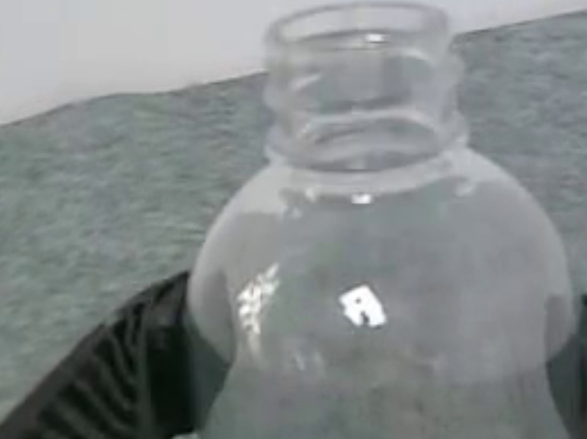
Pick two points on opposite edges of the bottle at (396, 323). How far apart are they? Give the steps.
Real size ~ 4.5 cm
Opposite edges: (188, 323), (576, 323)
Size in the image = 576 - 188 = 388 px
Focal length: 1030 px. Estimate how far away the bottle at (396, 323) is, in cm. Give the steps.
Distance from the camera = focal length * real size / size in the image = 1030 * 4.5 / 388 = 11.9 cm
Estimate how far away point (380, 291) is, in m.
0.112
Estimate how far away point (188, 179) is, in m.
0.456
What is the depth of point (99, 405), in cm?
10.2
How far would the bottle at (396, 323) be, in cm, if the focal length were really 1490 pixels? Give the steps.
Distance from the camera = focal length * real size / size in the image = 1490 * 4.5 / 388 = 17.3 cm
